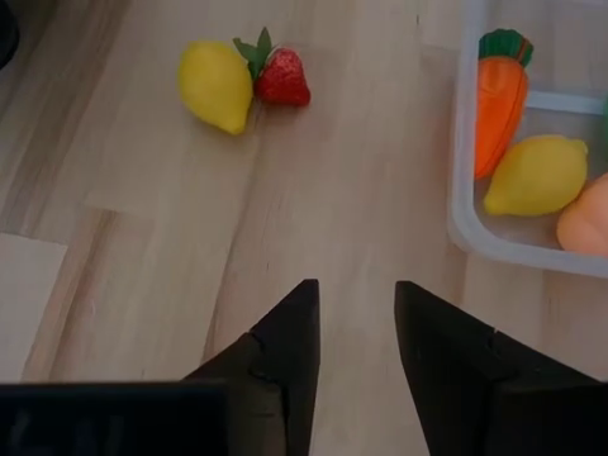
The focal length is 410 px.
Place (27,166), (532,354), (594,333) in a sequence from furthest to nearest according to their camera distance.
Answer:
(27,166) > (594,333) > (532,354)

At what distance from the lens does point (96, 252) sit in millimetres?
247

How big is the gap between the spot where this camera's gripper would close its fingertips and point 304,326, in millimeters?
34

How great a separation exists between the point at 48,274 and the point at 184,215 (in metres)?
0.083

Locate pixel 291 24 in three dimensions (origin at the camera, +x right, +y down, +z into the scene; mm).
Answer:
(-8, -145, 293)

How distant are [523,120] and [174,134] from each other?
232mm

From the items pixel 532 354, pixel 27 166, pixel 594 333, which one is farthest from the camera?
pixel 27 166

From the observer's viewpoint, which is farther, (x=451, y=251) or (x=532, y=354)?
(x=451, y=251)

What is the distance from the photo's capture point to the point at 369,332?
236 millimetres

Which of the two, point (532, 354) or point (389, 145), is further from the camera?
point (389, 145)

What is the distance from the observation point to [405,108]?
0.908ft

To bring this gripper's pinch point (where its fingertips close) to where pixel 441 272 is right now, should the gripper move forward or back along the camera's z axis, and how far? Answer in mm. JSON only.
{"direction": "forward", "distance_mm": 137}

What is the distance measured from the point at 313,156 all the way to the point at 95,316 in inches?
6.30

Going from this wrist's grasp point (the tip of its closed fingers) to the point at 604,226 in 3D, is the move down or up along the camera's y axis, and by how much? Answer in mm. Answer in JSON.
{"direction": "up", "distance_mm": 21}

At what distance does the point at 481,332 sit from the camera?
0.239ft

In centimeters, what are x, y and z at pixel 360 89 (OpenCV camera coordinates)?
(3.9, -9.5, 28.0)

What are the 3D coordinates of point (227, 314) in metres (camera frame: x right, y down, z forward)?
(-0.044, 0.050, 0.238)

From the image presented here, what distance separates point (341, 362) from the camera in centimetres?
23.1

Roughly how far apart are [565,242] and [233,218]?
0.629ft

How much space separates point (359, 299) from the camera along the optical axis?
0.791 feet

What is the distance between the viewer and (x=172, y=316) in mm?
237

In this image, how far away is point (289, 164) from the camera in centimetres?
26.4

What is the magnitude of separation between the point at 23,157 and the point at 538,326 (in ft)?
1.094

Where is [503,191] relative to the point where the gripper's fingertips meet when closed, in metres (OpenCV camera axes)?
(0.096, -0.040, 0.115)

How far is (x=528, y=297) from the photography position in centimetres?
24.3

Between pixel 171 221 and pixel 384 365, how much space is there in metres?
0.152

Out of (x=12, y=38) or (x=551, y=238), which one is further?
(x=12, y=38)
